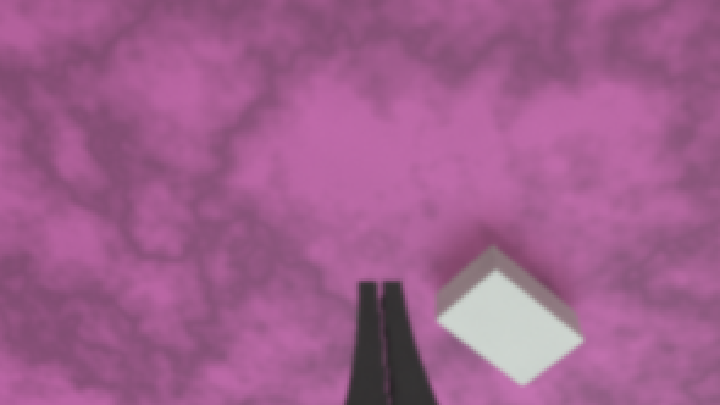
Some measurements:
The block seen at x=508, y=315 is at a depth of 24.0 centimetres.
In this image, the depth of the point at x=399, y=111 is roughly 22.5 centimetres.
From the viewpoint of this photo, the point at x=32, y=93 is 23.1 centimetres away.
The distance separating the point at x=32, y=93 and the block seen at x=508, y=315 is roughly 16.3 centimetres.
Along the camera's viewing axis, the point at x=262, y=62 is 22.1 centimetres out.
